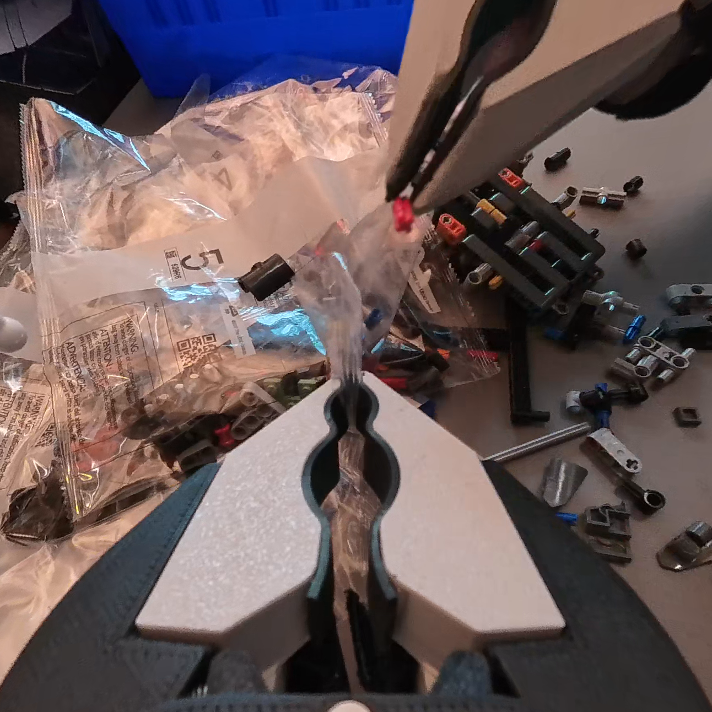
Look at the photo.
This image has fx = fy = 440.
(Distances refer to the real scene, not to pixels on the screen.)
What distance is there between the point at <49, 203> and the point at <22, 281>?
4.9 centimeters.
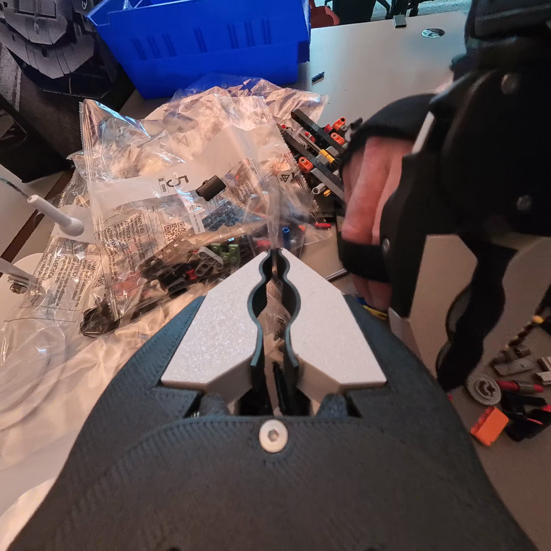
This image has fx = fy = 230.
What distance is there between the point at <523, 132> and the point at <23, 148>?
46.4 centimeters.
